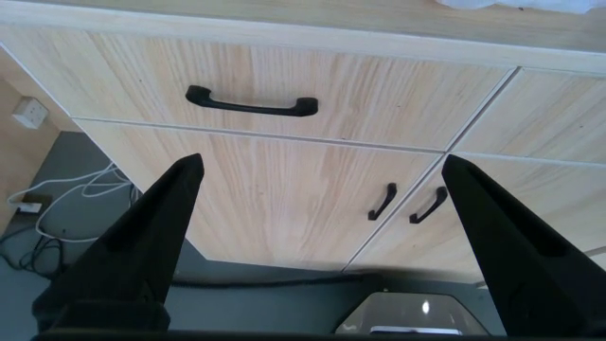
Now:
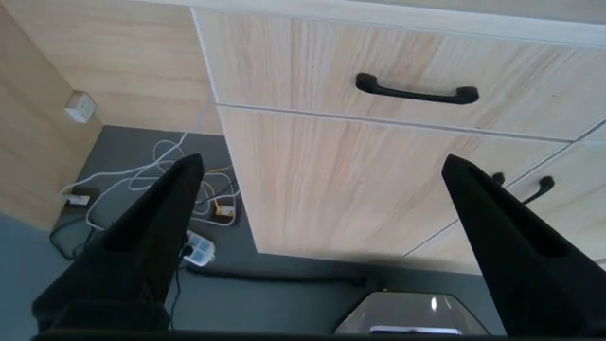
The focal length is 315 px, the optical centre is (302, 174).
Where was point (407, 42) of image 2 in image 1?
[217, 53]
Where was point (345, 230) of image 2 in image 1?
[276, 238]
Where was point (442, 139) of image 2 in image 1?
[315, 150]
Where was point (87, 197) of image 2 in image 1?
[39, 204]
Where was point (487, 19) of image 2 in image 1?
[282, 29]
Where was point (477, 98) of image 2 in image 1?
[317, 109]
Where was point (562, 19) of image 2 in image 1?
[360, 29]
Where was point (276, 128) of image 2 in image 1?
[144, 140]
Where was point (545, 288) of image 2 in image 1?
on the gripper
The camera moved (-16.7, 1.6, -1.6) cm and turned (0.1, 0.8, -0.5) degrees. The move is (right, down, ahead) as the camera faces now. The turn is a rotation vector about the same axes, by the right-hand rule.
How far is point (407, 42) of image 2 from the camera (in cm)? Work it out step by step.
In image 1: (217, 53)
Lens distortion: small
Without the rotation = (217, 53) rotated by (-0.1, -0.8, 0.5) degrees = (213, 52)
Shift in x = 213 - 407 = -194 px
Pixels from centre = 213 - 302 = -89 px
Depth = (focal length * move right - pixels from centre * move ahead) / shift = (315 * (-16.7) - (-89) * (-1.6)) / (-194) = (-5260.5 - 142.4) / (-194) = -5402.9 / (-194) = 27.8 cm
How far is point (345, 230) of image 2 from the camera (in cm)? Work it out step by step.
In image 1: (276, 238)
Lens distortion: small
Without the rotation = (276, 238) rotated by (-0.1, -0.8, 0.5) degrees = (271, 238)
Shift in x = 271 - 345 = -74 px
Pixels from centre = 271 - 302 = -31 px
Depth = (focal length * move right - pixels from centre * move ahead) / shift = (315 * (-16.7) - (-31) * (-1.6)) / (-74) = (-5260.5 - 49.6) / (-74) = -5310.1 / (-74) = 71.8 cm
